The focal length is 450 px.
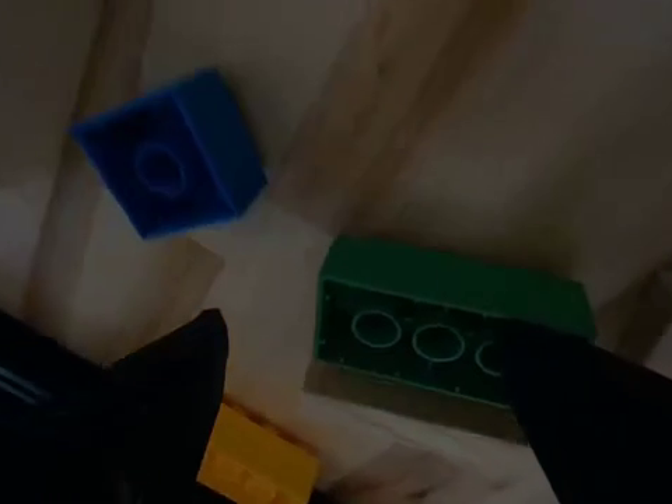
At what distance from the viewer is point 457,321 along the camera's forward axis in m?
0.113

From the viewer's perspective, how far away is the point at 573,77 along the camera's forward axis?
0.091 meters

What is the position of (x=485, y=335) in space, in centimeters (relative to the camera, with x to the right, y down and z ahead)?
(3.7, 2.1, 11.3)

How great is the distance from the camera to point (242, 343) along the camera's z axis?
162 mm

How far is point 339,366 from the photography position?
0.123 meters

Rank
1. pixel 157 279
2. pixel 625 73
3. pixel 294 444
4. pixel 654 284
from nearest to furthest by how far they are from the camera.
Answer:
pixel 625 73 < pixel 654 284 < pixel 157 279 < pixel 294 444

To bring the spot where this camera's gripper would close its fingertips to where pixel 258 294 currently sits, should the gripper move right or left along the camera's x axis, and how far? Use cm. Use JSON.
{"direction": "left", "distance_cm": 3.4}

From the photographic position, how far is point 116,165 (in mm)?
107

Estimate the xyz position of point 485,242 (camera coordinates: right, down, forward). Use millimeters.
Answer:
(38, -2, 116)

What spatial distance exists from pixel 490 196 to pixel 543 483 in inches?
4.64

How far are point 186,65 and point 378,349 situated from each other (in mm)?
87

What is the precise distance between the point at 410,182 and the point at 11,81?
11.4cm

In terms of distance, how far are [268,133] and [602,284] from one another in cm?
9.2

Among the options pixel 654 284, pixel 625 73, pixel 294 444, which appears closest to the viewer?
pixel 625 73

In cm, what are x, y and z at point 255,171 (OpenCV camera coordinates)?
(-2.1, -2.1, 11.6)

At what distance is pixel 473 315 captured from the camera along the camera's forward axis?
112mm

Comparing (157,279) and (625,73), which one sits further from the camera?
(157,279)

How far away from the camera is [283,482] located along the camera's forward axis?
0.596 ft

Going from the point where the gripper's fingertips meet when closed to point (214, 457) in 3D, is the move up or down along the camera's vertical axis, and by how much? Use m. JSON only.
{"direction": "down", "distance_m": 0.062}

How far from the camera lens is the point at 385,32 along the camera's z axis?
3.73 inches

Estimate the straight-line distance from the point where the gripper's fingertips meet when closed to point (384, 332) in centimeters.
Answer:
1.0

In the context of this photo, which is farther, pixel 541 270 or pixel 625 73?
pixel 541 270

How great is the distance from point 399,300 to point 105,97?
0.095 meters

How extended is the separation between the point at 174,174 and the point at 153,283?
0.200 ft

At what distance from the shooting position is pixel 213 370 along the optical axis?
9.3 centimetres

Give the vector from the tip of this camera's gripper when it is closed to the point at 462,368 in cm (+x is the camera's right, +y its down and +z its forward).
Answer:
(2.4, 1.0, 0.8)

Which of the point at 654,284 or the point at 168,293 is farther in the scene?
the point at 168,293
